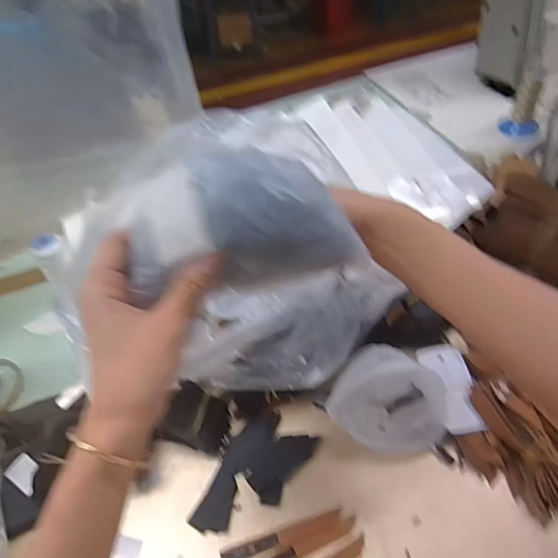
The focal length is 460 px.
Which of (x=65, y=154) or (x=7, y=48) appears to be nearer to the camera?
(x=7, y=48)

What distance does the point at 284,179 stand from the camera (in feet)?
0.864

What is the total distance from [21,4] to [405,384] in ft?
2.060

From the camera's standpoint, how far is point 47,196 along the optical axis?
0.692m

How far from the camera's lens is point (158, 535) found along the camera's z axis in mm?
464

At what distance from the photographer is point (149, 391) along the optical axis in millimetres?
258

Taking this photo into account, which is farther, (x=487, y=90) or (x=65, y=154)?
(x=487, y=90)

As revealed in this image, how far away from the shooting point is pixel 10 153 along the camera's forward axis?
2.083 ft

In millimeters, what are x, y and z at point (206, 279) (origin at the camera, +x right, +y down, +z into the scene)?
(-43, 1, 271)

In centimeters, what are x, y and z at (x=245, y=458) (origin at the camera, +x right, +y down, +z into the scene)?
(-3.7, 19.8, 50.3)

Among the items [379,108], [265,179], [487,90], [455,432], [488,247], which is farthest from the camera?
[487,90]

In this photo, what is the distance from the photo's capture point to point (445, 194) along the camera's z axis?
61.4 cm

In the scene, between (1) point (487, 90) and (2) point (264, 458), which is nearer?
(2) point (264, 458)

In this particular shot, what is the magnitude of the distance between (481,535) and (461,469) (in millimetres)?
63

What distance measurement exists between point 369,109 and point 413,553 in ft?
1.896

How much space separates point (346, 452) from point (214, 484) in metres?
0.147

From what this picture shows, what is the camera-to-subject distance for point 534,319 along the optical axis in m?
0.295

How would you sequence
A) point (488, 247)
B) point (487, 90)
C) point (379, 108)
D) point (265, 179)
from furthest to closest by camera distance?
point (487, 90), point (379, 108), point (488, 247), point (265, 179)

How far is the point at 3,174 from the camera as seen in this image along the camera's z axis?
64.9 cm

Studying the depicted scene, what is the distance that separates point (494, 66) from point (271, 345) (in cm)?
77.4

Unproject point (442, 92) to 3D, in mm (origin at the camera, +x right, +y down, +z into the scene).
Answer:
(339, -385, 945)

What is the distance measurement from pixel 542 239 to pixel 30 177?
0.704 m

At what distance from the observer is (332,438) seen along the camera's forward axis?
1.678 feet
